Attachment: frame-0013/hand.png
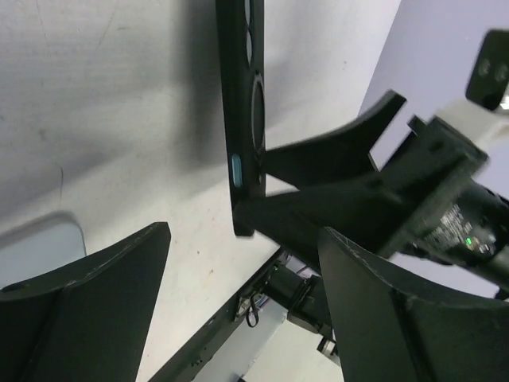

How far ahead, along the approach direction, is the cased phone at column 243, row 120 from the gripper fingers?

About 2.2 inches.

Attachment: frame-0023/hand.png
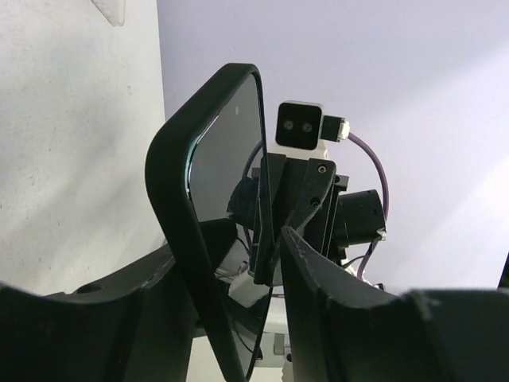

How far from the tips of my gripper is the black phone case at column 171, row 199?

Close to 3.1 inches.

